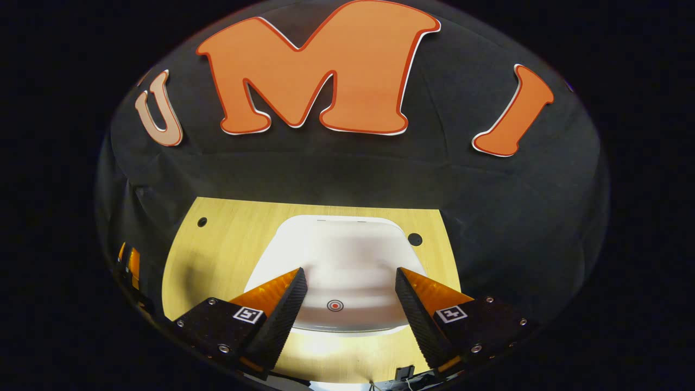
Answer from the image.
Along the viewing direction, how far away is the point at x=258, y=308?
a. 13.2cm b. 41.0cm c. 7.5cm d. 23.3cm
c
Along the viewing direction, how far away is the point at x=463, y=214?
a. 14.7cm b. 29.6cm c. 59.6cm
c
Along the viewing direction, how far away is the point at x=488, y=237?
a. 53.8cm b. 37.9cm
a
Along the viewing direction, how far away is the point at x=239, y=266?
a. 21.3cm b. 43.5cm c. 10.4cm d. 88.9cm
b
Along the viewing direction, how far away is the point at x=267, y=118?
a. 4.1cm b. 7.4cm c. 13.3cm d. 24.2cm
d
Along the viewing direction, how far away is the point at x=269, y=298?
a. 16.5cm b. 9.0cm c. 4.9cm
b
